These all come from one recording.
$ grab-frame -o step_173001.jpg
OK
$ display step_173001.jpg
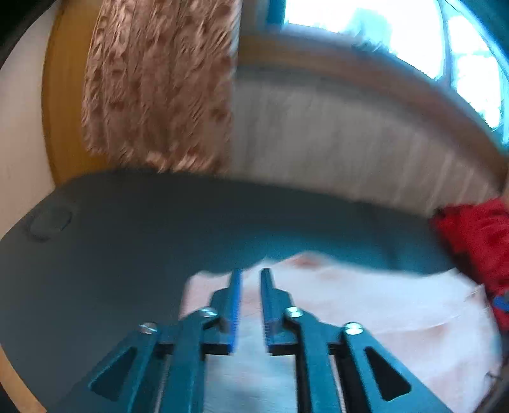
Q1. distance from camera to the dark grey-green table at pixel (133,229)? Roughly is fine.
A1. 0.29 m

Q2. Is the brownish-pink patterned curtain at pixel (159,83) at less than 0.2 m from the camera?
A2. no

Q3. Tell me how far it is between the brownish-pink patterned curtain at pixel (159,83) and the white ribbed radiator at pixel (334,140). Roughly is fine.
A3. 0.47 m

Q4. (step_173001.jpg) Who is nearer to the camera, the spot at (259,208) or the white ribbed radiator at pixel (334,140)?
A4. the spot at (259,208)

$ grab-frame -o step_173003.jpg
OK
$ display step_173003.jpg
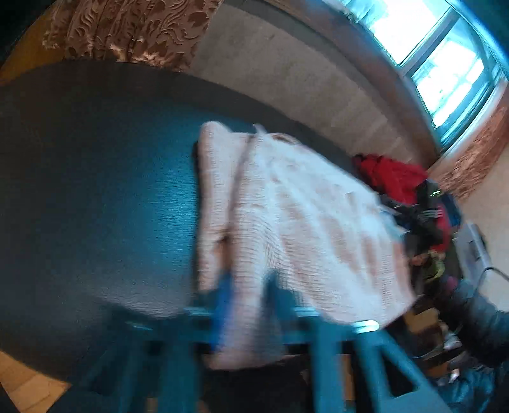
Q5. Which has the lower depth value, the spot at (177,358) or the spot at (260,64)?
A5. the spot at (177,358)

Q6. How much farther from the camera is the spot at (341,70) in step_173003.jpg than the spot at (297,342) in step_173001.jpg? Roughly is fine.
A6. 0.43 m

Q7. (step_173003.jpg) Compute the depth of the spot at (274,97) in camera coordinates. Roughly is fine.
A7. 0.59 m

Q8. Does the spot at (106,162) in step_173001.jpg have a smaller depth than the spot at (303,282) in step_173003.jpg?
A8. no

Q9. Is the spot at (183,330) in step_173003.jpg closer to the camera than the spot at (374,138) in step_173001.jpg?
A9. yes

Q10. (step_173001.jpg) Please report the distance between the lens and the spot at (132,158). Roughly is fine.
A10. 0.43 m

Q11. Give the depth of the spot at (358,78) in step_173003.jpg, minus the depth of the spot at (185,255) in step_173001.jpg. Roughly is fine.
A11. 0.25 m

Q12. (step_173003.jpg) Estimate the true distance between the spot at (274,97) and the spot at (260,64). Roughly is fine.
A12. 0.14 m

